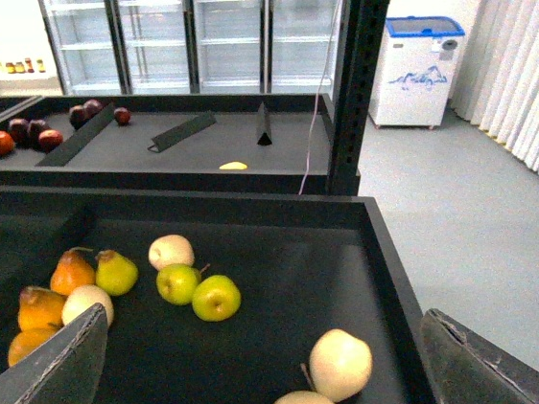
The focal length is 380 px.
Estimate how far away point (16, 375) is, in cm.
7.2
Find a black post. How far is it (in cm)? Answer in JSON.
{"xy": [363, 16], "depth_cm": 64.0}
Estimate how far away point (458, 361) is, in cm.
8.5
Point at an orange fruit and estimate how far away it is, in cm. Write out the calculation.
Pixel: (41, 305)
Edge pixels: (41, 288), (41, 327)
Apparent size = 327 - 288 = 39 px
Actual size ≈ 6.2 cm
Depth = focal length × actual size / apparent size = 380 × 6.2 / 39 = 60.4 cm
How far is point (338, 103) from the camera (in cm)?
74.0
